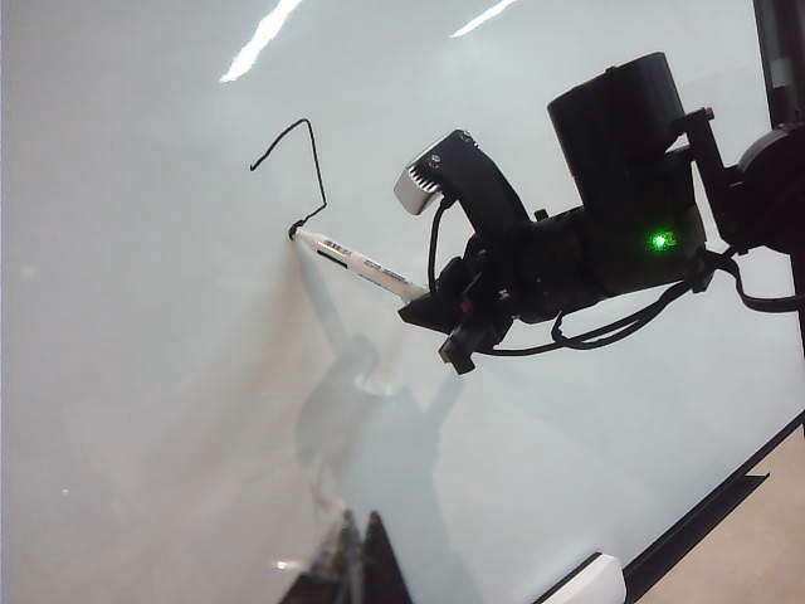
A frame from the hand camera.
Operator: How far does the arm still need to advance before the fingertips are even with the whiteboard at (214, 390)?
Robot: 0.276 m
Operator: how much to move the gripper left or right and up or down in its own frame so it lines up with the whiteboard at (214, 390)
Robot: Left by 0.142 m / down by 0.184 m
